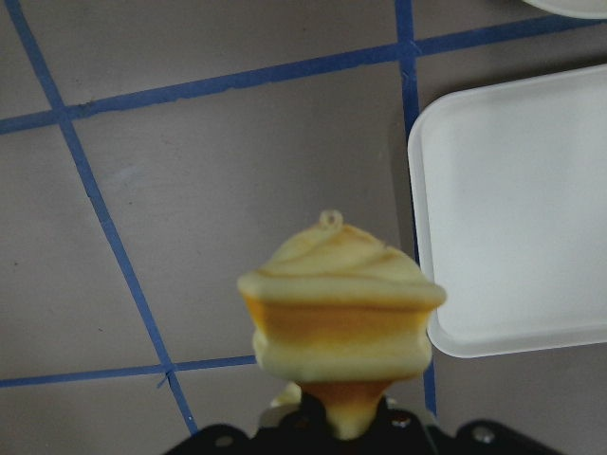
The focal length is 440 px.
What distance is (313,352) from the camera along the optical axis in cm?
12.0

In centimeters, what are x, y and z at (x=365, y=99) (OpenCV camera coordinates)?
(3.7, -8.3, 28.9)

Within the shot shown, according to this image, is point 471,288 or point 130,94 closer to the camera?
point 130,94

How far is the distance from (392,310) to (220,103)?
8.65 inches

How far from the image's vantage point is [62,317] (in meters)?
0.39

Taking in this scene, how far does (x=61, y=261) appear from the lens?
362 mm

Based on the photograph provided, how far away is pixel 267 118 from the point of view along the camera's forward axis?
298mm

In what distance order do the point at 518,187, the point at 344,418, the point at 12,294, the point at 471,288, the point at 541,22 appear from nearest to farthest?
the point at 344,418
the point at 541,22
the point at 518,187
the point at 471,288
the point at 12,294

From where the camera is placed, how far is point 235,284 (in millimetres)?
363

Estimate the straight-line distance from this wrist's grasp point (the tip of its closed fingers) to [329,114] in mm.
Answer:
190

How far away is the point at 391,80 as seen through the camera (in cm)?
28.2

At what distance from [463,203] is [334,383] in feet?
0.75

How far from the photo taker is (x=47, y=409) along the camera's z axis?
17.63 inches

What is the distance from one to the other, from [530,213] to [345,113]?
154mm

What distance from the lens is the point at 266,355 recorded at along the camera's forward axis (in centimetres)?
12.3

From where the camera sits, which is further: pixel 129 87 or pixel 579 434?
pixel 579 434

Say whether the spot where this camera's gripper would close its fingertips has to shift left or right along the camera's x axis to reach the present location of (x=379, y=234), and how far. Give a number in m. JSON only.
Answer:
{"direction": "right", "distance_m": 0.043}

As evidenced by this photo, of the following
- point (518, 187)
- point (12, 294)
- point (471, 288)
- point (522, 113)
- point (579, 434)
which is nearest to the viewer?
point (522, 113)

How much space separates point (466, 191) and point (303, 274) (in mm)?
226

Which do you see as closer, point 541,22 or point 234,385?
point 541,22

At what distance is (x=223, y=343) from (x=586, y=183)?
1.034 ft

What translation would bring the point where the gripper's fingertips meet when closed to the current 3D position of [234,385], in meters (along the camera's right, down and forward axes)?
(-0.082, 0.093, 0.257)

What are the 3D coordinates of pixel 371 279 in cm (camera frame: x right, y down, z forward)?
(1.7, 1.5, 12.2)

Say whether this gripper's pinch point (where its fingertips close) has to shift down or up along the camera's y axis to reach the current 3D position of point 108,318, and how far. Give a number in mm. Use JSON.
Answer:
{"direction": "down", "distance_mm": 24}

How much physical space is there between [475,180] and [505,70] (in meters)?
0.07

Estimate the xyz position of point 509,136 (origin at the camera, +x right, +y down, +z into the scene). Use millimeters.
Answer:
(134, -59, 293)

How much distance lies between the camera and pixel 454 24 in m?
0.27
